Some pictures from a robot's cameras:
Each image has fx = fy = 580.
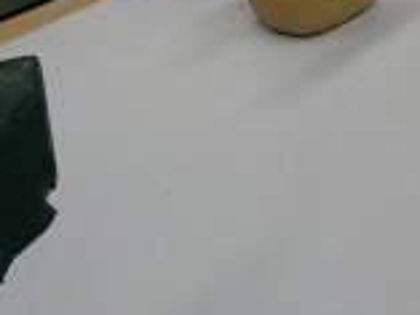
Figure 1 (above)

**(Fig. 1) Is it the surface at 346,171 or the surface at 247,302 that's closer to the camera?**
surface at 247,302

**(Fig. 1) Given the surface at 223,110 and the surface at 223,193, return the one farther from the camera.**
surface at 223,110

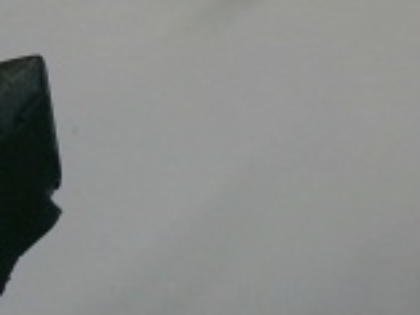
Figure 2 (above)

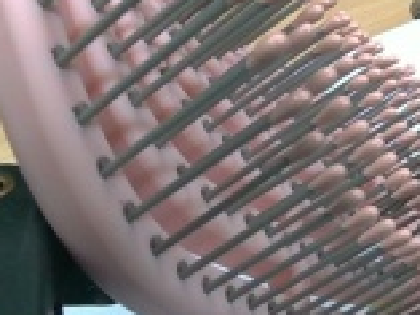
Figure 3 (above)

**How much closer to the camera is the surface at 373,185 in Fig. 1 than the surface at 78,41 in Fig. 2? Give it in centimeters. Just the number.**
4.8

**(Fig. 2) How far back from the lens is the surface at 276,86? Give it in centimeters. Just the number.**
22.9

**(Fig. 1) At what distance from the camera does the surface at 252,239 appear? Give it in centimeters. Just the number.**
22.8

